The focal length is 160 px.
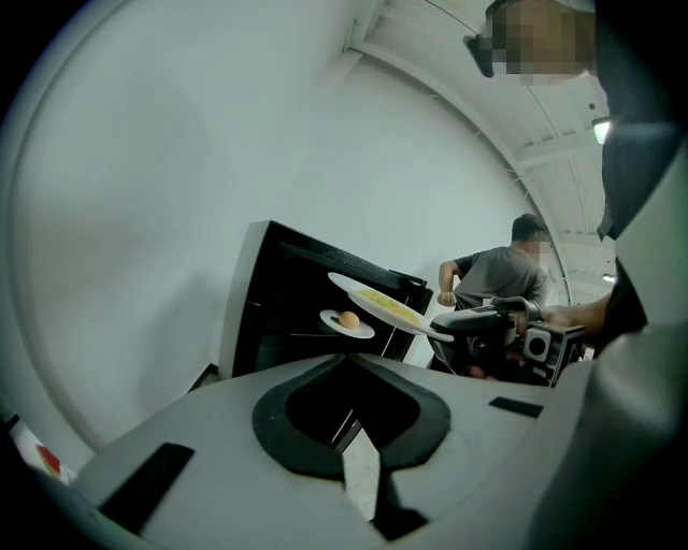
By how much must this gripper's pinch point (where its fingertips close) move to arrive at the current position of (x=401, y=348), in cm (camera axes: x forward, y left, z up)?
(30.4, -15.1, -15.5)

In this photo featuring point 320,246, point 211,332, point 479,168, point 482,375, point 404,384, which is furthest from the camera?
point 479,168

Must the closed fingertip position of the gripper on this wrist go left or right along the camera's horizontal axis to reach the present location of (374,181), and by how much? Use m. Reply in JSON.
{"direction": "right", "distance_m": 0.186}

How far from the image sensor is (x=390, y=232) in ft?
3.38

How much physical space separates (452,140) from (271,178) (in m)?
1.50

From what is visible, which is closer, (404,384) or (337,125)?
(404,384)

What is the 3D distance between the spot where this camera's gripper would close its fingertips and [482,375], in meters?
0.15

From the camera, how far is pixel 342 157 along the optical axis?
87.9cm

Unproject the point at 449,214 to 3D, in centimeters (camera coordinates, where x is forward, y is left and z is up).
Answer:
(110.7, -83.2, 47.2)

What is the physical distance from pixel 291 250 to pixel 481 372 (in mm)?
268

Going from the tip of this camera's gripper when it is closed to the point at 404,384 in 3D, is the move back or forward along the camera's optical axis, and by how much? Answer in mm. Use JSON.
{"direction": "back", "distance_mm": 44}

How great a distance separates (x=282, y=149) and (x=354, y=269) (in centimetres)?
95.2

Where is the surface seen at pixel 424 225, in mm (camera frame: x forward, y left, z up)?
(1073, -573, 353)

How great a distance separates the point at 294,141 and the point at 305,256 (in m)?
0.98

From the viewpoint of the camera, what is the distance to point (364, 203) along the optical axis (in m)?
0.96

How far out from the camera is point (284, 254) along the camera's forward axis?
0.21 m

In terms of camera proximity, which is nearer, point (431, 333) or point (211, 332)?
point (431, 333)

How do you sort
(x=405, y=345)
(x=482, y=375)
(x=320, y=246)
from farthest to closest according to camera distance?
1. (x=405, y=345)
2. (x=320, y=246)
3. (x=482, y=375)

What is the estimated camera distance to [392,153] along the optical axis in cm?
93.7

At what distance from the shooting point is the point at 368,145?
2.941ft

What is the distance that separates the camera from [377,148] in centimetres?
91.3

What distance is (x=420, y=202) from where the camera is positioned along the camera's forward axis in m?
1.04

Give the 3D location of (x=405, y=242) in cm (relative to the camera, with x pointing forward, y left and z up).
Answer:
(106.5, -42.3, 21.9)

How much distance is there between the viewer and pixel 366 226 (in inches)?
38.97

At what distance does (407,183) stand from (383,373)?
121.7 cm

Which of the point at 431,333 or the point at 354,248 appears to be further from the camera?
the point at 354,248

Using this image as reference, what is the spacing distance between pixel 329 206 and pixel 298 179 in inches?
9.56
